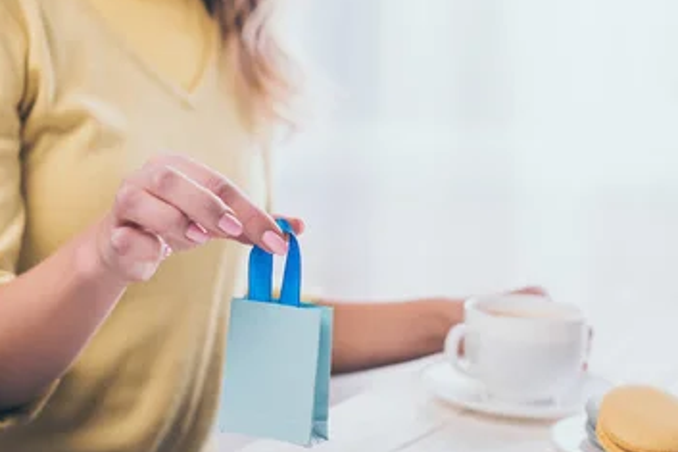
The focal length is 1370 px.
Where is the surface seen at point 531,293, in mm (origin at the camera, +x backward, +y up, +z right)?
(-1290, -63, 180)

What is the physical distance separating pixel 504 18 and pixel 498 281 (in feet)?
1.46

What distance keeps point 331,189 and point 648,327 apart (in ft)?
3.48

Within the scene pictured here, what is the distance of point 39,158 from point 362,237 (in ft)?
4.25

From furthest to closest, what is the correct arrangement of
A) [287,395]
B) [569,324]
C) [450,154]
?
1. [450,154]
2. [569,324]
3. [287,395]

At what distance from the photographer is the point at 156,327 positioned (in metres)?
1.21

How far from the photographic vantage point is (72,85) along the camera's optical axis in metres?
1.17

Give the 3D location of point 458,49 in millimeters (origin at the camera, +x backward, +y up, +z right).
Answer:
(-2306, 298, 201)

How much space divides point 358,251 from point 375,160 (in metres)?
0.16

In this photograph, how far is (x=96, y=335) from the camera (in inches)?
46.5

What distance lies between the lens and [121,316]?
119 centimetres

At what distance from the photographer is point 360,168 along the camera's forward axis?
2409 millimetres

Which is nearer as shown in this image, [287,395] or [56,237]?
[287,395]

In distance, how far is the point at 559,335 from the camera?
42.3 inches

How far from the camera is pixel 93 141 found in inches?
45.7

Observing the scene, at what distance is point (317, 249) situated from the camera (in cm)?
244

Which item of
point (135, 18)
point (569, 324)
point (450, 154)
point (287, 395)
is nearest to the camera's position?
point (287, 395)

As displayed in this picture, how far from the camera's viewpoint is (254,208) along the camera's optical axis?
2.79 ft

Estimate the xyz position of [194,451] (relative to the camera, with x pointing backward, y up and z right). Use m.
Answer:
(-1.30, -0.21, -0.14)

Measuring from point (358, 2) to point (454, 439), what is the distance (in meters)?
1.44

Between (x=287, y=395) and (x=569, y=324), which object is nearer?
(x=287, y=395)

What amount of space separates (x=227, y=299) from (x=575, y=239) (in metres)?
1.10
